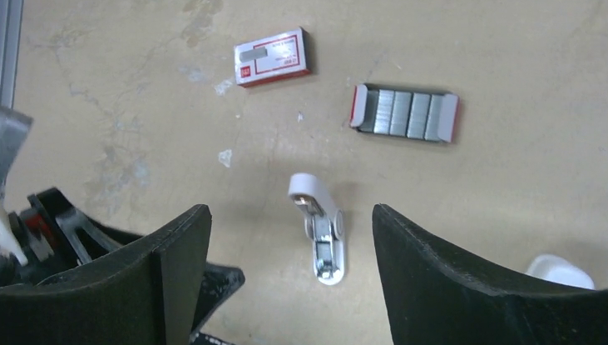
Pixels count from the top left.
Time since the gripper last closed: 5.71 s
the depth at the spot at pixel column 547, row 28 in cm? ~26.2 cm
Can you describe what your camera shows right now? A dull beige surface holds a small red-and-white box, an open tray of grey strips, a narrow white device and a partly visible white object, with black gripper parts in the foreground.
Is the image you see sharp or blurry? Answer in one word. Blurry
camera to the spot at pixel column 101, row 59 longer than camera to the red-and-white box sleeve seen at column 272, row 57? Yes
camera to the staples seen at column 405, row 112 distance pls
[cm] ~28.9 cm
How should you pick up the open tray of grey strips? Keep it level, grip gently
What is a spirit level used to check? Whether a surface is level
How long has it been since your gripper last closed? It has been 5.71 s since the gripper last closed.
